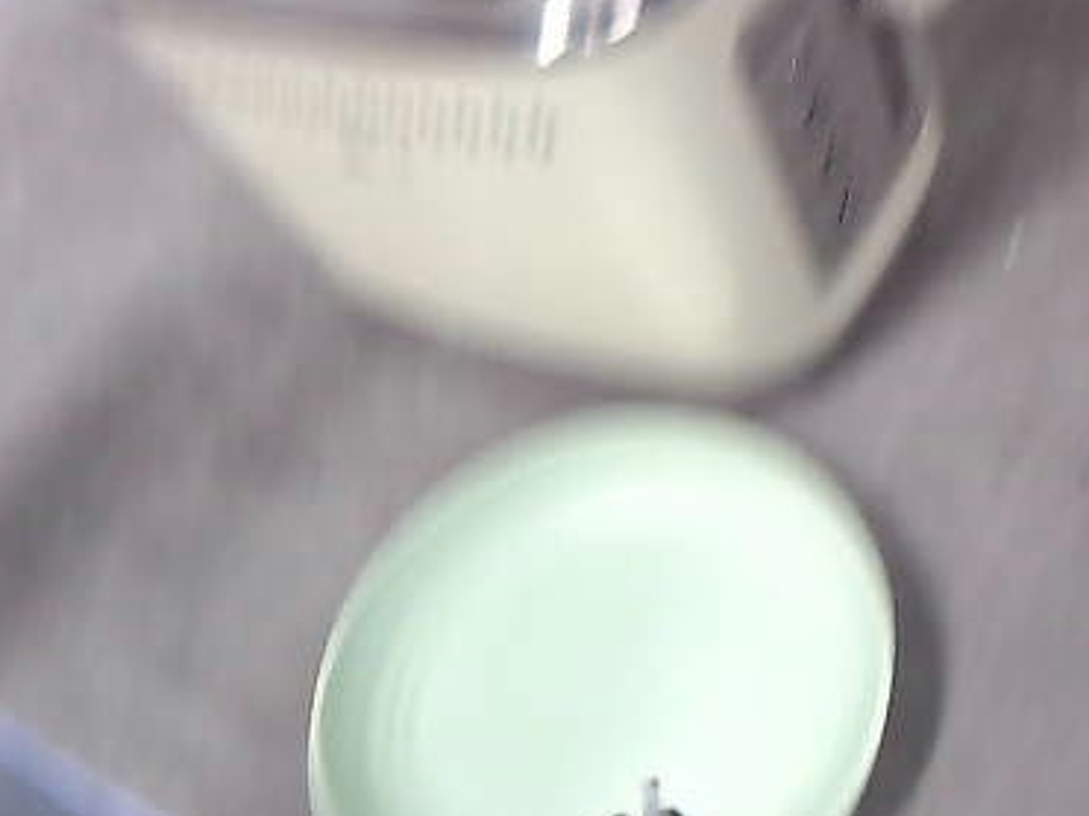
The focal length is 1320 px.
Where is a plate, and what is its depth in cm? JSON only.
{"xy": [641, 597], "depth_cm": 45.4}
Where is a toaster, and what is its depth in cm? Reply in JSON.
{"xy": [620, 145], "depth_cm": 36.3}
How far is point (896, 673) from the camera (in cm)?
40.9
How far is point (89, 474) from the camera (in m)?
0.58
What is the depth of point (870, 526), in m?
0.43
